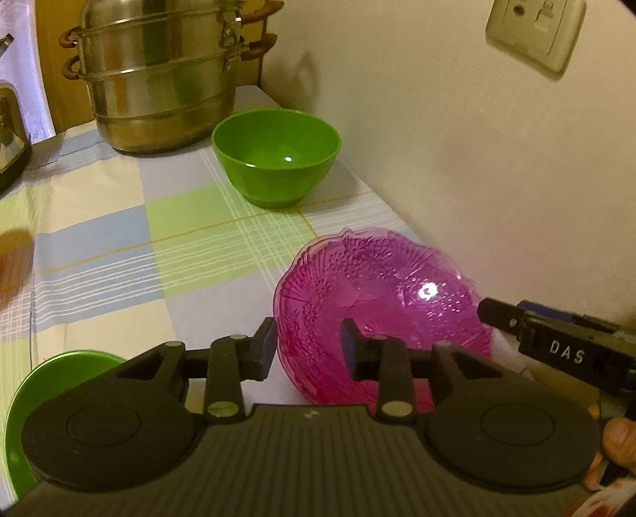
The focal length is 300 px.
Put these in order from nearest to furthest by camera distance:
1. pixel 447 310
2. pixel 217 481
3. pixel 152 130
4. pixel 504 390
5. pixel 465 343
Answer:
1. pixel 217 481
2. pixel 504 390
3. pixel 465 343
4. pixel 447 310
5. pixel 152 130

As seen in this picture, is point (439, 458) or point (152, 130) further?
point (152, 130)

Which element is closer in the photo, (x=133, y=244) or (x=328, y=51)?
(x=133, y=244)

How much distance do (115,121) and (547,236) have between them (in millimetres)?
554

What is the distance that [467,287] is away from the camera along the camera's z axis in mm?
243

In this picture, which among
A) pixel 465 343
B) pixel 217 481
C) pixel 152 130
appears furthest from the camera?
pixel 152 130

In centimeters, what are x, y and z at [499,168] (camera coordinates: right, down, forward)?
(18.2, -8.1, 23.7)

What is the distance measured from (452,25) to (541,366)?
37.1 centimetres

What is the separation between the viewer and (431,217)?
1.105ft

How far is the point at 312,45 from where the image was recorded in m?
0.422

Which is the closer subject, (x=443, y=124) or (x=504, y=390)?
(x=504, y=390)

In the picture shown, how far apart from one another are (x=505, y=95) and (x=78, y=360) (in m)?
0.393

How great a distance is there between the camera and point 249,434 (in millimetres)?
52

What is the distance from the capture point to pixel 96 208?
31.5 centimetres

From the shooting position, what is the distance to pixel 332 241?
0.863 feet

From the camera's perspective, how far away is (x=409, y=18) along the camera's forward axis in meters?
0.249

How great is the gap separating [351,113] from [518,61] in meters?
0.267

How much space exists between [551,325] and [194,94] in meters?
0.465

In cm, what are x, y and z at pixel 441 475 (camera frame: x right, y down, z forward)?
(2.4, 4.0, 3.8)

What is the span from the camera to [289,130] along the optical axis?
375 millimetres

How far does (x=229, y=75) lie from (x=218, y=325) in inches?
14.53

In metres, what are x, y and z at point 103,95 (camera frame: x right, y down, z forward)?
(-0.299, -0.228, 0.306)

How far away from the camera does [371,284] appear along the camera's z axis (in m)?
0.268
